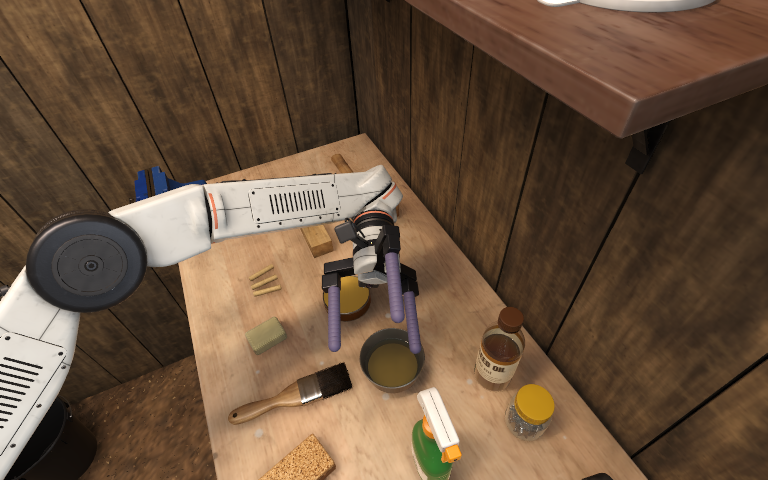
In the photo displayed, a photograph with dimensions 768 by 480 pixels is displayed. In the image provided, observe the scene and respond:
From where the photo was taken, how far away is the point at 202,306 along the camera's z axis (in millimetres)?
915

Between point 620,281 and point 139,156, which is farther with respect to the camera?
point 139,156

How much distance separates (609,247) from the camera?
570 millimetres

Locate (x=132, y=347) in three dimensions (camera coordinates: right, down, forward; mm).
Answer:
(-979, 418, 1628)

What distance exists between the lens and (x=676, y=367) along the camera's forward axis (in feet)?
1.76

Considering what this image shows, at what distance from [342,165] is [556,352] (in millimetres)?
731

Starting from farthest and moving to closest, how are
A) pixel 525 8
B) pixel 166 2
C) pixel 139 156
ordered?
pixel 139 156 > pixel 166 2 > pixel 525 8

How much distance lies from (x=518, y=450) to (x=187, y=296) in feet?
2.42

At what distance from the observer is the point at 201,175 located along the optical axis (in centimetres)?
127.5

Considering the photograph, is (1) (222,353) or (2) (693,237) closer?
(2) (693,237)

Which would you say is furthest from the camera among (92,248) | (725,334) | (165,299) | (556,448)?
(165,299)

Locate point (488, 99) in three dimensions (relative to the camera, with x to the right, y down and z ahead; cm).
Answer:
(17.5, -23.5, 70.1)

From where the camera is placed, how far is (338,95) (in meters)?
1.30

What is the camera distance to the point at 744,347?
44.5 centimetres

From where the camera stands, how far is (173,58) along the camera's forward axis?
1036 mm

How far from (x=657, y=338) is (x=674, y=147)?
0.26m

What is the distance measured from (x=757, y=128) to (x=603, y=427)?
0.54 meters

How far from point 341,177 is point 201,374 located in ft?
1.61

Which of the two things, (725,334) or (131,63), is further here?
(131,63)

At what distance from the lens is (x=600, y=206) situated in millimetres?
559

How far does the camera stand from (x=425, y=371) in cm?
79.2

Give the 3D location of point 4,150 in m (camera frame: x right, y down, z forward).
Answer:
(-0.917, -0.216, 1.010)

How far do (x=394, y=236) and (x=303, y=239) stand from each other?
0.54m
